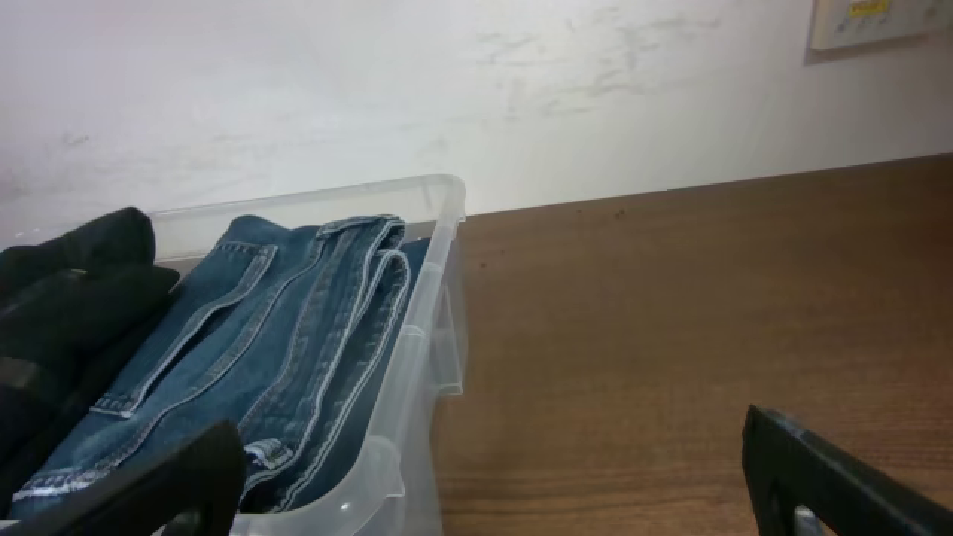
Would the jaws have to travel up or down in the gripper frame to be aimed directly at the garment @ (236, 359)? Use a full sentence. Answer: For pointing at the garment @ (236, 359), the required vertical shift in the gripper's frame is down.
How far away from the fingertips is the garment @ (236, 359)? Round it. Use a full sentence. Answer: The gap from the gripper tips to the garment @ (236, 359) is around 0.21 m.
